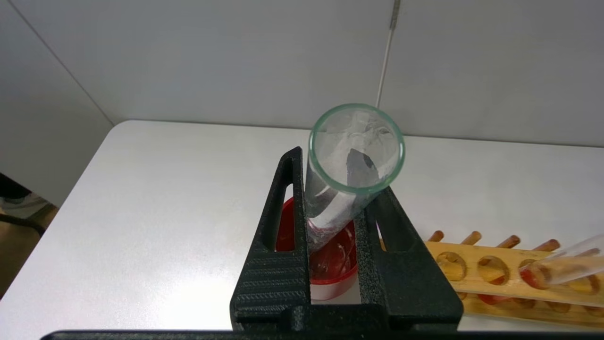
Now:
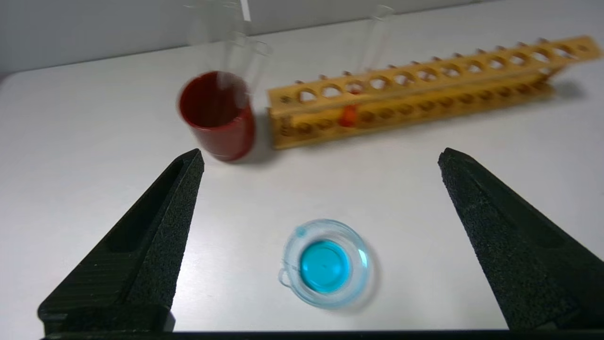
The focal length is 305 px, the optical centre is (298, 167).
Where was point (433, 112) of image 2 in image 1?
out of view
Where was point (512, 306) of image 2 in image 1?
on the gripper
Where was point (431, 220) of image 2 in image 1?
out of view
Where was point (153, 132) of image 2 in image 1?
[233, 226]
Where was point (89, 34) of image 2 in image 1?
[204, 100]
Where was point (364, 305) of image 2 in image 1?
out of view
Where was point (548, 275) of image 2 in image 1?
on the gripper
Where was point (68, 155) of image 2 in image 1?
[139, 225]
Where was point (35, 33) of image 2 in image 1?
[157, 90]
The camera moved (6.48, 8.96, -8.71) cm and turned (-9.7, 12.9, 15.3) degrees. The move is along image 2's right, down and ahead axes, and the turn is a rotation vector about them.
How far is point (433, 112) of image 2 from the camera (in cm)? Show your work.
In image 1: out of view, so can't triangulate
Depth by eye ≈ 43.3 cm
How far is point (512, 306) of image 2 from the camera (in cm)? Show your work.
In image 1: it moves with the camera, so can't triangulate
Depth by eye ≈ 8.0 cm
